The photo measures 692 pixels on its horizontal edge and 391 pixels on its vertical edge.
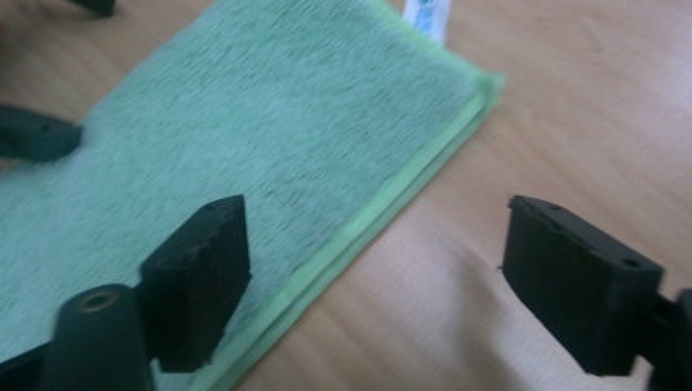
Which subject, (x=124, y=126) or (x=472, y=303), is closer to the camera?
(x=472, y=303)

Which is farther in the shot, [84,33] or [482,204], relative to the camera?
[84,33]

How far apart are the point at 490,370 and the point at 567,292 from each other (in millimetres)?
49

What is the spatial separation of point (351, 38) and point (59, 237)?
0.446 ft

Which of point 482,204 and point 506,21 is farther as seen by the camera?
point 506,21

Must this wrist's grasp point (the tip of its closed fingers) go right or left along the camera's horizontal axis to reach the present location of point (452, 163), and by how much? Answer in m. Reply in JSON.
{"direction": "right", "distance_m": 0.033}

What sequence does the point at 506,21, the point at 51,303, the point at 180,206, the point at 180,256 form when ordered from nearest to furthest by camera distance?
the point at 180,256 < the point at 51,303 < the point at 180,206 < the point at 506,21

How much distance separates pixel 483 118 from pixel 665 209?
0.070 m

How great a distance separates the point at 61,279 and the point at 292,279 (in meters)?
0.077

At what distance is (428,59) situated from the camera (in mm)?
146

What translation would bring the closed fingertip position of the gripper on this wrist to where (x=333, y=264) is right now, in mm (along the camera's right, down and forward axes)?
(-13, 18, 11)

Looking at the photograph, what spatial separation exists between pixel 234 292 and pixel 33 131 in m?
0.113

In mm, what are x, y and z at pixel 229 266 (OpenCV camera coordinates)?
(-27, 16, 81)

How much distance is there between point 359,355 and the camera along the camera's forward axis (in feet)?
0.367

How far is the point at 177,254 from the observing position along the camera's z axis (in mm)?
65

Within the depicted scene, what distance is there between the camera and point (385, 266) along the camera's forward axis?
0.123 m

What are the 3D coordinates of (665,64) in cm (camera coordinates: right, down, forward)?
(13.7, -5.6, 15.1)

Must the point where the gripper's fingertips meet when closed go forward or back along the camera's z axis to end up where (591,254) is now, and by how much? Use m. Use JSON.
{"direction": "back", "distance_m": 0.047}

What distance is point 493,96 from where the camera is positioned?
14.6cm

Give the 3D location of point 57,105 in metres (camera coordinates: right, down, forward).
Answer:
(-0.136, -0.043, 0.166)

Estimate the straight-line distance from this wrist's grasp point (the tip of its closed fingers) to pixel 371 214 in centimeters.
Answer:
1.6

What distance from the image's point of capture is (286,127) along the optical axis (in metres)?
0.141

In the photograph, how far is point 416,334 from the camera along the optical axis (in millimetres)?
113

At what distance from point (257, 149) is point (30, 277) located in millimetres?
90

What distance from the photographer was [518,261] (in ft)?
0.289

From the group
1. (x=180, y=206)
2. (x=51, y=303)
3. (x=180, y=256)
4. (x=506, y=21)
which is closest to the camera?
(x=180, y=256)

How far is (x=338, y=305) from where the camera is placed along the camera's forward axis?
0.119 meters
